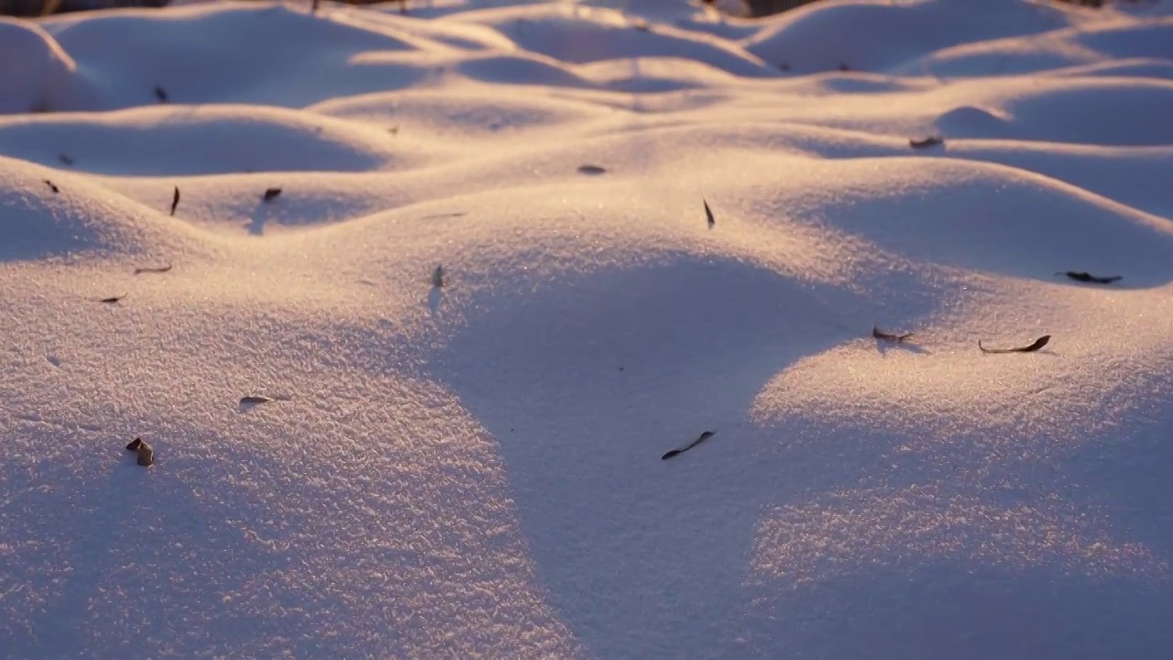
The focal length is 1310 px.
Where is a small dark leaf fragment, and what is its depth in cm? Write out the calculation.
Position in the image: (1018, 350)
Endpoints: (977, 346), (1050, 339)
Apparent size = √((1050 - 977)² + (346 - 339)²) = 73 px
Real size ≈ 4.8 cm
Depth = focal length × real size / apparent size = 1310 × 4.8 / 73 = 86.1 cm
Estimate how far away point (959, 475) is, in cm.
73.6
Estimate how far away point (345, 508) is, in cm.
72.5
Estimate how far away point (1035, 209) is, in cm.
106.6
